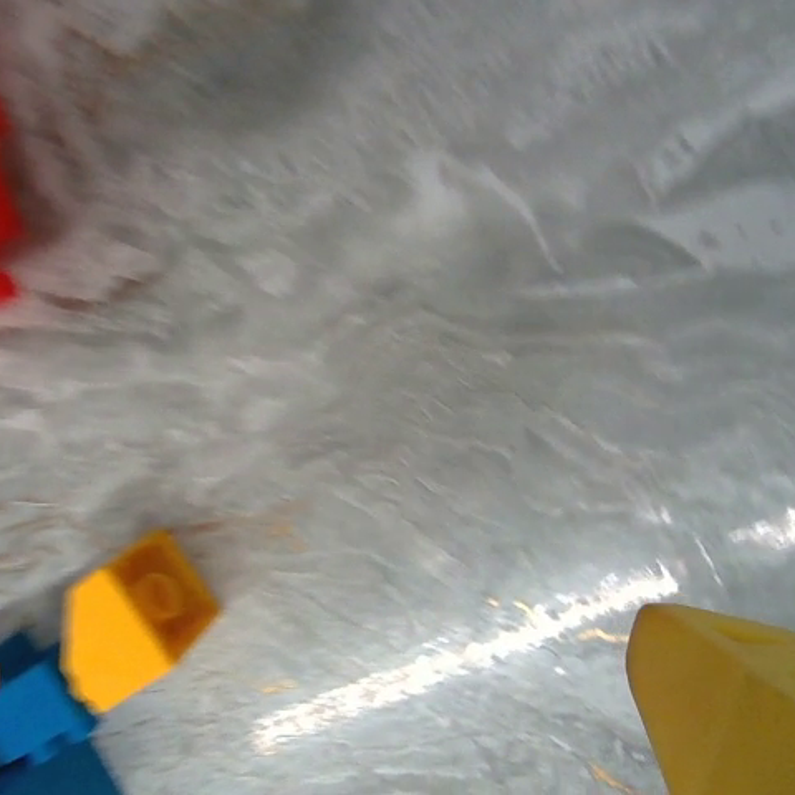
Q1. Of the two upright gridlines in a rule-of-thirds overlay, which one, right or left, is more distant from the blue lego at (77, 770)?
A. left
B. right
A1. B. right

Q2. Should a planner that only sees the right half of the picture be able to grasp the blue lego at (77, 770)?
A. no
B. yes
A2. A. no

